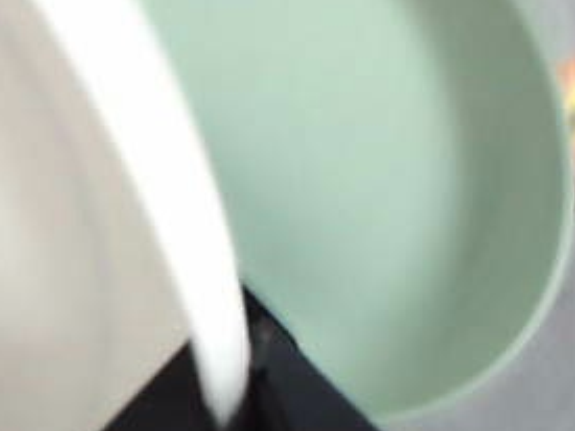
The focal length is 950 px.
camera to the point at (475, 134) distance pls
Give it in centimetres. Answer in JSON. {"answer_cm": 28.8}
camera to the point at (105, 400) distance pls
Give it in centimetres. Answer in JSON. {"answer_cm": 15.3}
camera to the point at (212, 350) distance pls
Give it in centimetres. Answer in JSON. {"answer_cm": 10.6}
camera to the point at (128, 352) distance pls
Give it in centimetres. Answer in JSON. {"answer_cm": 14.6}
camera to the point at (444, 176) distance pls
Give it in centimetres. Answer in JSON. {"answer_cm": 30.0}
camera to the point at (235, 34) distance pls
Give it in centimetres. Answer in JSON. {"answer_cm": 32.2}
